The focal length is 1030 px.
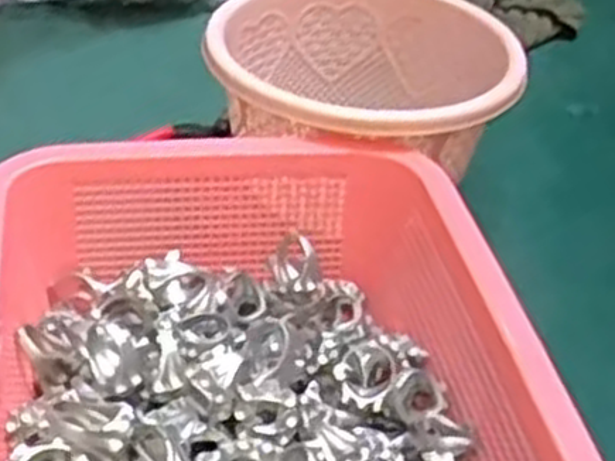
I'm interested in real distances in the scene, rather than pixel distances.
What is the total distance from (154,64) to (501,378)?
14.31 inches

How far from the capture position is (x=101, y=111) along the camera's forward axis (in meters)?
0.594

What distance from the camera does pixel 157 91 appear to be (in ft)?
2.028

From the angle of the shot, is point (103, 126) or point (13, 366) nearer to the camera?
point (13, 366)

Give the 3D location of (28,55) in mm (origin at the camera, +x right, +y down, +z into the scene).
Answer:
(-177, -111, 649)

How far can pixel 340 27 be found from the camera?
0.570 m

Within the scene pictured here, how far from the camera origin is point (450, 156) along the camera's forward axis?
1.605ft

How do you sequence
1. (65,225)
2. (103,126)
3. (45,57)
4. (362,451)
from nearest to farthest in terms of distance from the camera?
(362,451) → (65,225) → (103,126) → (45,57)

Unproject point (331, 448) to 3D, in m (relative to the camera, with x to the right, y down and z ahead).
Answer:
(0.008, 0.072, 0.334)

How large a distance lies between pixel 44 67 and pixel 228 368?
1.210ft

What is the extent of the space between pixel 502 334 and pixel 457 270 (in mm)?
44

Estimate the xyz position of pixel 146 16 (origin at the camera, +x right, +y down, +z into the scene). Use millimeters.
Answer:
(-112, -147, 713)

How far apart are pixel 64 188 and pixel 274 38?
0.178 m

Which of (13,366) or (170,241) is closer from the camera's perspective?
(13,366)

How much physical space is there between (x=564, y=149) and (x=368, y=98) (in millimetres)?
119

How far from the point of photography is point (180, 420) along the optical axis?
32.2 centimetres

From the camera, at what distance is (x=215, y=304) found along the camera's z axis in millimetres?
401

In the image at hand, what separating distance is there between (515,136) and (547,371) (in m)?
0.309

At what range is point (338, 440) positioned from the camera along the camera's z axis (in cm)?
33.5

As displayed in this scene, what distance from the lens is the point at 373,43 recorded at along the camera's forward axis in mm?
575

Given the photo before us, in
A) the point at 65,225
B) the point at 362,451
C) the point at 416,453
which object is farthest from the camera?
the point at 65,225

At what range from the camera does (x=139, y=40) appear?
68.0 cm

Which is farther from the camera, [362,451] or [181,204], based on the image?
[181,204]
